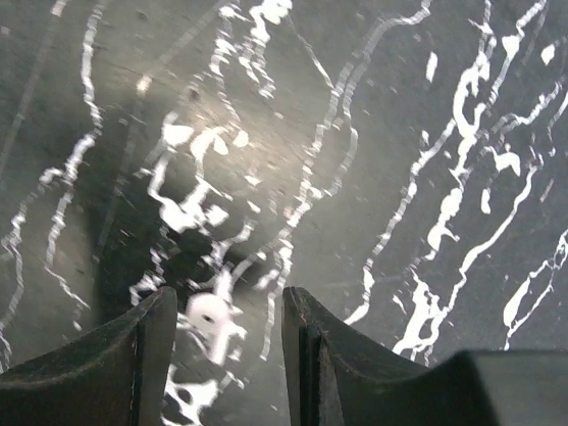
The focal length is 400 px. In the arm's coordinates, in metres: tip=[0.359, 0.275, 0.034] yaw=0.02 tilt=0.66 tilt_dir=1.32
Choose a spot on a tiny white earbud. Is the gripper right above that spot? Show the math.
Tiny white earbud: at (210, 313)
Spot straight below the gripper: (221, 278)
Offset right in the image ≈ -0.004 m
Offset up in the image ≈ -0.015 m
Image right, in the arm's axes = (cos(yaw), sin(yaw)) = (cos(0.02), sin(0.02)) = (1.000, 0.020)
Image up, in the arm's axes = (-sin(yaw), cos(yaw)) = (-0.020, 1.000)
Move = offset right × image right + offset up × image up = -0.004 × (1.000, 0.020) + (-0.015) × (-0.020, 1.000) = (-0.004, -0.015) m
Target = tip + move = (0.359, 0.275) + (-0.004, -0.015) = (0.355, 0.260) m
Length of the move = √((-0.004)² + (-0.015)²) = 0.016 m
Lined up (within 0.02 m)? 0.016 < 0.02, so yes
